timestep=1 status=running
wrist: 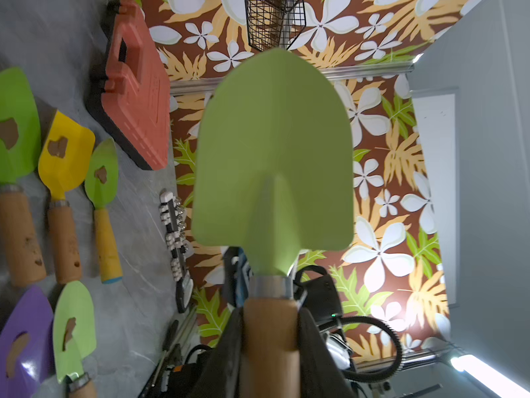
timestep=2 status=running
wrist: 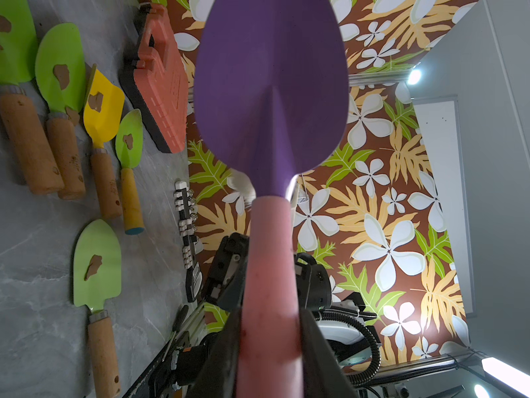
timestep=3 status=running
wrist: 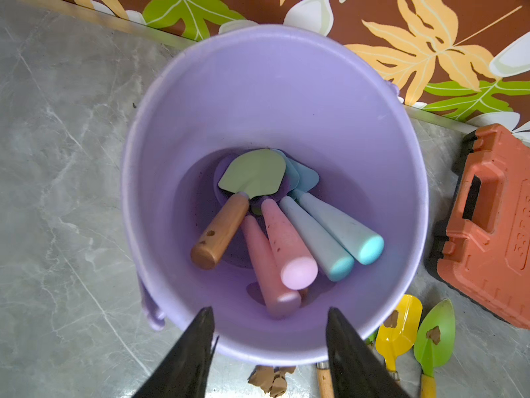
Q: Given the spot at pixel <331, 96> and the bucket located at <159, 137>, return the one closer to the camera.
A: Between the spot at pixel <331, 96> and the bucket located at <159, 137>, the one more in the foreground is the bucket located at <159, 137>.
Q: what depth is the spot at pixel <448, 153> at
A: Judging by eye, the spot at pixel <448, 153> is 407 mm from the camera.
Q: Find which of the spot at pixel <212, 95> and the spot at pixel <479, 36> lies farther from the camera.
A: Seen from the camera, of the spot at pixel <212, 95> and the spot at pixel <479, 36> the further one is the spot at pixel <479, 36>.
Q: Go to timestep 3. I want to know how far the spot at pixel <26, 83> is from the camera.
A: The distance between the lens and the spot at pixel <26, 83> is 276 mm.
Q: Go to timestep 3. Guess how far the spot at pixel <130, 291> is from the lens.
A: Seen from the camera, the spot at pixel <130, 291> lies at a depth of 274 mm.
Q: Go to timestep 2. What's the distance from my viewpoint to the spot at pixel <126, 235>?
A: Seen from the camera, the spot at pixel <126, 235> lies at a depth of 366 mm.
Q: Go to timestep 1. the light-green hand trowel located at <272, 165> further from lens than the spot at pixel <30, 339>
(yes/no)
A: no
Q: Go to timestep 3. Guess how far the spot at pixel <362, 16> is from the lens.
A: Relative to the camera, the spot at pixel <362, 16> sits at a depth of 280 mm.
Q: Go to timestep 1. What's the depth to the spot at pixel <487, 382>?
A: The spot at pixel <487, 382> has a depth from the camera of 646 mm.
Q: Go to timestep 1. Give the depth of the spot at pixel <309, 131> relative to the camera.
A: The photo places the spot at pixel <309, 131> at a depth of 103 mm.
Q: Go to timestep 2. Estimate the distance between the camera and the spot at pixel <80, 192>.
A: The photo places the spot at pixel <80, 192> at a depth of 232 mm.
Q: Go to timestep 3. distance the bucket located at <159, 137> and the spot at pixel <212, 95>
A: The vector from the bucket located at <159, 137> to the spot at pixel <212, 95> has a length of 54 mm.
